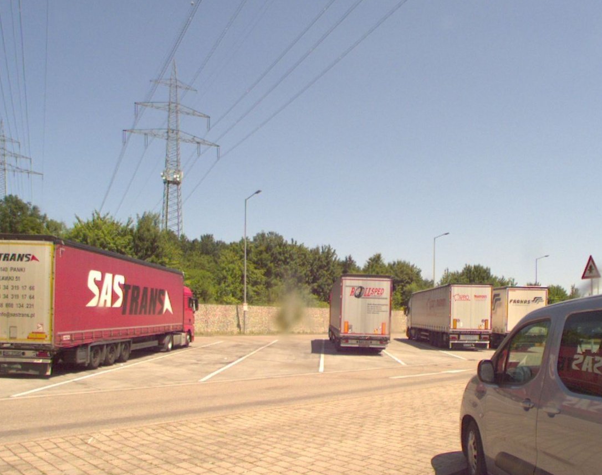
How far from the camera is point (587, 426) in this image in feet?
9.61

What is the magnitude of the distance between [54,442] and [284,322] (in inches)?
1812

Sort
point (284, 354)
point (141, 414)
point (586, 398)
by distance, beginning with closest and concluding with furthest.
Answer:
point (586, 398) → point (141, 414) → point (284, 354)

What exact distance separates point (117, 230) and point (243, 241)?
1524 centimetres

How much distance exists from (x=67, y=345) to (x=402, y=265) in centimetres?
6101

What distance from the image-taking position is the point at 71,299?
16.2m

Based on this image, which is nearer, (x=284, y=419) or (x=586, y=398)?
(x=586, y=398)

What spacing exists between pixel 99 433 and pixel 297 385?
7721 mm

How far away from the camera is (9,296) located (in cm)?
1523

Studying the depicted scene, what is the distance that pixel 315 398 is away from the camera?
35.7 ft

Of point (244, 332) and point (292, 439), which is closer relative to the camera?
point (292, 439)

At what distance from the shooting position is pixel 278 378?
51.9 feet

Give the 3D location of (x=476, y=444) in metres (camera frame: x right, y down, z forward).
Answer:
(1.70, 1.95, 4.89)

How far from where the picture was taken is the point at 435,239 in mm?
69034

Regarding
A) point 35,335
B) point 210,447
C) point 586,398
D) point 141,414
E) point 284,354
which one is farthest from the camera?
point 284,354

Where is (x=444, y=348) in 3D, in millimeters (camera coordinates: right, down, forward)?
(9137, 6959, 33208)

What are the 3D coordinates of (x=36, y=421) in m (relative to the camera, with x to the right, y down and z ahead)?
(-4.30, 2.94, 8.49)

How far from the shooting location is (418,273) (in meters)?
72.8

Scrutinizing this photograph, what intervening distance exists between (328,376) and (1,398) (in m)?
8.85

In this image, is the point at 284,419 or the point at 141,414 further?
the point at 141,414

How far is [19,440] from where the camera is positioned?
6.29 metres

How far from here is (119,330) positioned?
1973 centimetres

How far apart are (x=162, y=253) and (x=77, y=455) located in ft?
138
